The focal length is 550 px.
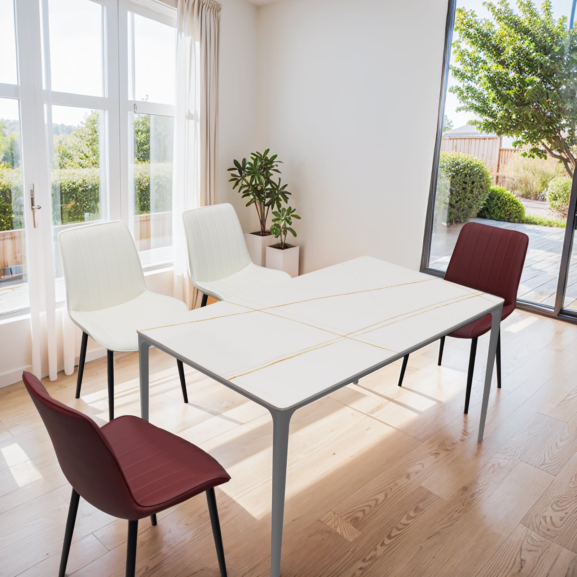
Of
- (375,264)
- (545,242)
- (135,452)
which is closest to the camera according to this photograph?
(135,452)

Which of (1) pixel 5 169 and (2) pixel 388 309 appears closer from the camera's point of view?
(2) pixel 388 309

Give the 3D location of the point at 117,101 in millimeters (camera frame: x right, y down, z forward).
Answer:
(-1113, -1214, 3547)

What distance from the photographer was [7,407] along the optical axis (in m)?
2.83

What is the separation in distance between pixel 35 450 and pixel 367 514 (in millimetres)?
1500

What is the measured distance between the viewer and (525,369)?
332 cm

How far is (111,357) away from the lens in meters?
2.59

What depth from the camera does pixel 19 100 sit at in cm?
296

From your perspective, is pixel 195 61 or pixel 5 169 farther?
pixel 195 61

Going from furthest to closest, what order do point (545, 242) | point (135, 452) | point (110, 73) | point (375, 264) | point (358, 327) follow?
point (545, 242), point (110, 73), point (375, 264), point (358, 327), point (135, 452)

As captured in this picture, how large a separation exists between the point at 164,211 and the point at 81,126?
900 mm

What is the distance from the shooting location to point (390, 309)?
226cm

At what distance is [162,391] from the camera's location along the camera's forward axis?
3047mm

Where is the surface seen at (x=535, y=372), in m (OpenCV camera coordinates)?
(1.48, 0.50, 3.28)

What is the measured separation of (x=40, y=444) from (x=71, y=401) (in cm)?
43

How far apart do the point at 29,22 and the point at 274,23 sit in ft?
7.51

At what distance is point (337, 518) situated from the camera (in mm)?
2074

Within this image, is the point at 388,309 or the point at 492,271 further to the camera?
the point at 492,271

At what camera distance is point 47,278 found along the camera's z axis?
10.3 ft

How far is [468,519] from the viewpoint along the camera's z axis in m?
2.08

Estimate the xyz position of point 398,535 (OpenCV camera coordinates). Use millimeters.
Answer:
(403, 903, 1993)

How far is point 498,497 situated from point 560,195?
2.59m

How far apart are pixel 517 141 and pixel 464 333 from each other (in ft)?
6.67
